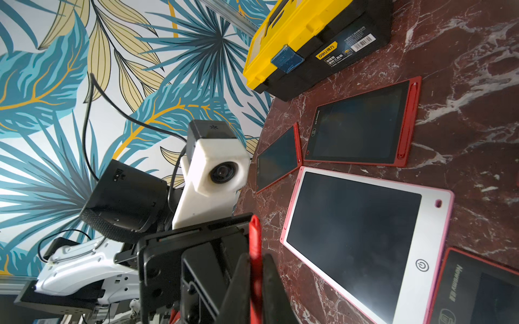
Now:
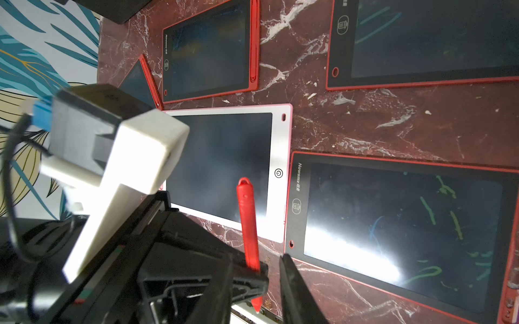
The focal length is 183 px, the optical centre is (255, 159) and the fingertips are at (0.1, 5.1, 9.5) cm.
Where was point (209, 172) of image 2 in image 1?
[330, 233]
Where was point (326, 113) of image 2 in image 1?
[516, 216]
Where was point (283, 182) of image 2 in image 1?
[428, 278]
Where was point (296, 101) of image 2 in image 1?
[461, 190]
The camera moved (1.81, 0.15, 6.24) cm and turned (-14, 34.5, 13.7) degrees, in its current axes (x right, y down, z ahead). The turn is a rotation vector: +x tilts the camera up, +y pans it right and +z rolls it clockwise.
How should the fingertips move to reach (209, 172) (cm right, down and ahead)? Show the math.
In image 1: (330, 233)
Lens distortion: small, but non-square pixels can throw off triangulation
Depth ≈ 32.8 cm
Right of the camera = (x - centre x) × depth / focal length = (209 - 255) × 32.8 / 183 = -8.2 cm
Down from the camera = (y - centre y) × depth / focal length = (172 - 159) × 32.8 / 183 = 2.3 cm
From the fingertips = (right, down, depth) - fingertips = (-8.2, 2.3, 32.8) - (0.1, 5.1, 9.5) = (-8.3, -2.8, 23.3) cm
If I closed now, would that point be between the fingertips? no
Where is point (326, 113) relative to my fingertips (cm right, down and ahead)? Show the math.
In image 1: (516, 216)
Lens distortion: small, but non-square pixels can throw off triangulation
Depth ≈ 23.9 cm
Right of the camera ≈ 9.4 cm
Down from the camera ≈ -5.6 cm
From the fingertips = (right, down, depth) - fingertips = (9.4, -5.6, 23.9) - (0.1, 5.1, 9.5) = (9.3, -10.7, 14.4) cm
If I closed now, would that point be between the fingertips? no
